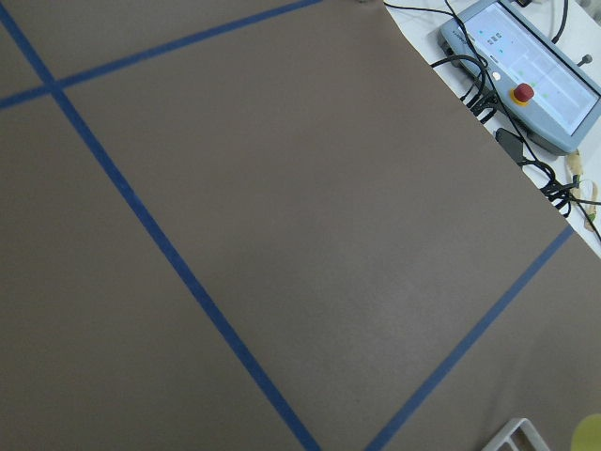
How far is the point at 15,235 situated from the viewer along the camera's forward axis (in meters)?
0.315

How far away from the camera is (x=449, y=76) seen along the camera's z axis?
698mm

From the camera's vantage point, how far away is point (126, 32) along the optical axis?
418mm

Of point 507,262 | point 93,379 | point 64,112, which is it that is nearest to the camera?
point 93,379

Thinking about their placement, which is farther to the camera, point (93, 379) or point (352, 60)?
point (352, 60)

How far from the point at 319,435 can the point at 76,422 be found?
0.556 feet

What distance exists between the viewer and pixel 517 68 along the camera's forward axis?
742mm

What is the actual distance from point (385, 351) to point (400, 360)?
15mm

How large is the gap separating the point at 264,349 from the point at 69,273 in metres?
0.155

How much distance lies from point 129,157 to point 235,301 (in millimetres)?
152

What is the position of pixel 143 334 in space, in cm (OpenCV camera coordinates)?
(-11.6, 8.0, 31.7)

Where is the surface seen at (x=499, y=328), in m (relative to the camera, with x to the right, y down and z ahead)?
(0.191, 0.101, 0.420)

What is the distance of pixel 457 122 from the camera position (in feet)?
1.707

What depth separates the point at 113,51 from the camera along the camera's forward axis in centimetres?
40.5

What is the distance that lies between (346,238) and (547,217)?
0.865 feet

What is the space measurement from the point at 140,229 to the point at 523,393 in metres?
0.370

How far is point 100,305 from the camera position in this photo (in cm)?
31.5

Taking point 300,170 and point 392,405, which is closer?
point 392,405

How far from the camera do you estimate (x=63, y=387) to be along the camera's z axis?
288mm

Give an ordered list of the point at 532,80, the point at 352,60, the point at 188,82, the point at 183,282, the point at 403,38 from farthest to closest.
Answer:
the point at 532,80 → the point at 403,38 → the point at 352,60 → the point at 188,82 → the point at 183,282

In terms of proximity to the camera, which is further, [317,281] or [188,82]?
[188,82]

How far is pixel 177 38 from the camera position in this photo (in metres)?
0.435

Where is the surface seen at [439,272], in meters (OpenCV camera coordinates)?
(0.135, 0.047, 0.424)
